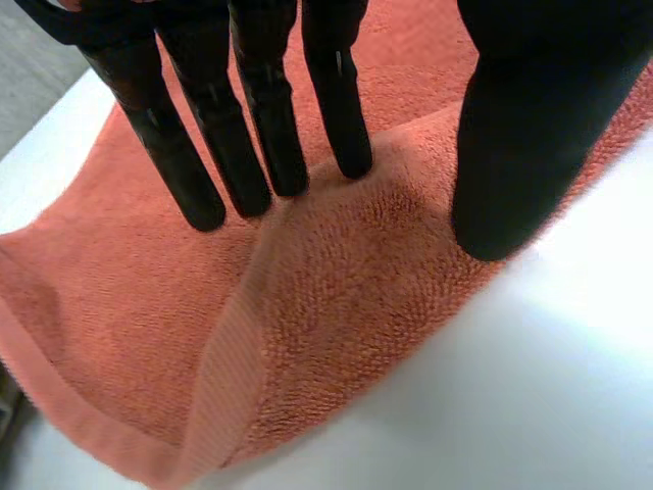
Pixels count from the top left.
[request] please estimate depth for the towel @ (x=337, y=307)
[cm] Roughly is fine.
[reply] 14 cm
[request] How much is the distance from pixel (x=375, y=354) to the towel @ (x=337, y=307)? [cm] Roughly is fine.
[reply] 2 cm
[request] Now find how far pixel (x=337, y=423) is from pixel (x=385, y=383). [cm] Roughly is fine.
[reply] 2 cm
